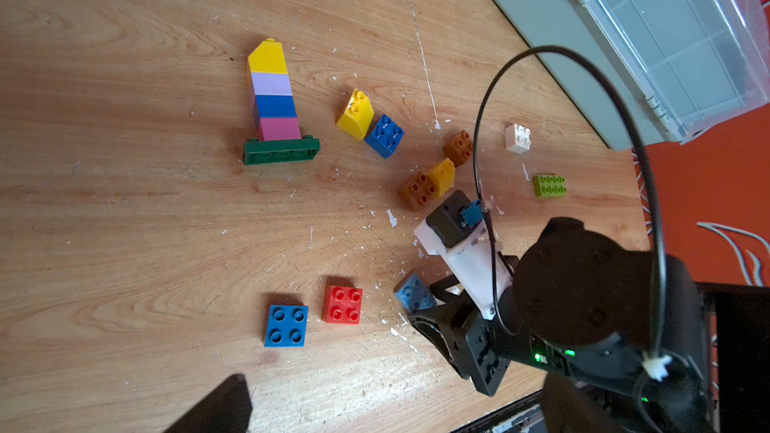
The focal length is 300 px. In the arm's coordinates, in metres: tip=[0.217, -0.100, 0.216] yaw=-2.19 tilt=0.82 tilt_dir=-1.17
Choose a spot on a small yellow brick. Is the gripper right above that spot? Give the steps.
Small yellow brick: pixel (354, 122)
Spot straight below the gripper: (287, 325)
Error right in the picture ≈ 0.053 m
Error up in the picture ≈ 0.185 m
Picture right, in the arm's axes = (cos(yaw), sin(yaw)) = (cos(-2.19), sin(-2.19)) = (-0.580, -0.814)
Picture up, in the arm's axes = (-sin(yaw), cos(yaw)) = (0.814, -0.580)
Move = error right * picture right + error up * picture up = 0.053 * (-0.580, -0.814) + 0.185 * (0.814, -0.580) = (0.120, -0.150) m
Target = tip + move = (0.217, -0.100) + (0.120, -0.150) = (0.337, -0.250) m
Distance to move = sqrt(0.120^2 + (-0.150)^2) = 0.192 m
Lined up (within 0.02 m)? 0.192 >= 0.02, so no
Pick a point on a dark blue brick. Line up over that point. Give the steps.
Dark blue brick: pixel (384, 138)
Spot straight below the gripper: (287, 325)
Error right in the picture ≈ 0.089 m
Error up in the picture ≈ 0.178 m
Picture right, in the arm's axes = (cos(yaw), sin(yaw)) = (cos(-2.19), sin(-2.19)) = (-0.580, -0.814)
Picture up, in the arm's axes = (-sin(yaw), cos(yaw)) = (0.814, -0.580)
Move = error right * picture right + error up * picture up = 0.089 * (-0.580, -0.814) + 0.178 * (0.814, -0.580) = (0.093, -0.176) m
Target = tip + move = (0.217, -0.100) + (0.093, -0.176) = (0.310, -0.276) m
Distance to move = sqrt(0.093^2 + (-0.176)^2) = 0.199 m
Lined up before moving (within 0.02 m)? 0.199 >= 0.02, so no
